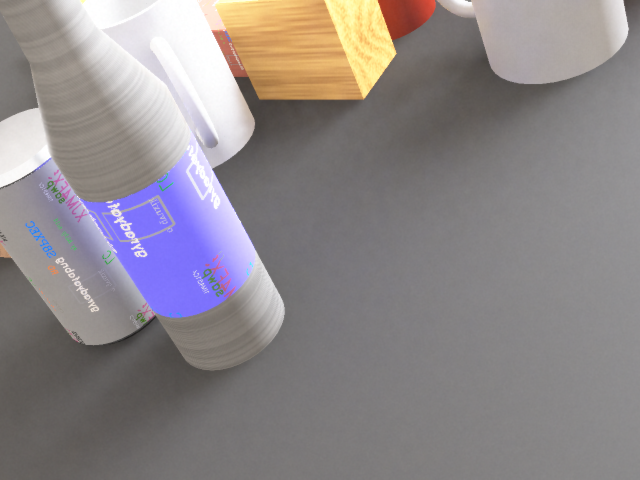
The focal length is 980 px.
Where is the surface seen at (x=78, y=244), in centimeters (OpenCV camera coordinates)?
(-12.3, 0.2, 49.3)

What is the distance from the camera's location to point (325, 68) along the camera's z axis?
0.629m

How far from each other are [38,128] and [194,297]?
0.394ft

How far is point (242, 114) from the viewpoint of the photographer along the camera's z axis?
64.2cm

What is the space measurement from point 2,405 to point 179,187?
0.191 m

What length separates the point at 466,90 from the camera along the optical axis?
0.600 m

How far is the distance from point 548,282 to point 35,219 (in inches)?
9.79

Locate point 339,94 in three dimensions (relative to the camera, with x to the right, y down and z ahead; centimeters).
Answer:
(1.3, -9.5, 64.0)

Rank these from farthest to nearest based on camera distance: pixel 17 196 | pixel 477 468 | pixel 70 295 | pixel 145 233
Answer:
pixel 70 295, pixel 17 196, pixel 145 233, pixel 477 468

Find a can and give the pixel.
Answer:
(50,232)

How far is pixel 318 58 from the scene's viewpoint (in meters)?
0.625

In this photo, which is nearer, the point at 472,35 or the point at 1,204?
the point at 1,204

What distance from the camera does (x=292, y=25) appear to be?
615 millimetres

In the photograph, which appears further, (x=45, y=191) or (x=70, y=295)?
(x=70, y=295)

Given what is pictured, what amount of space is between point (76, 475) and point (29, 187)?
142mm

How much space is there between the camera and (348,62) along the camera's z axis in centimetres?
61.5

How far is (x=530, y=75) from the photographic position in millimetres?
576

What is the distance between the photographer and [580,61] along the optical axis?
1.852ft
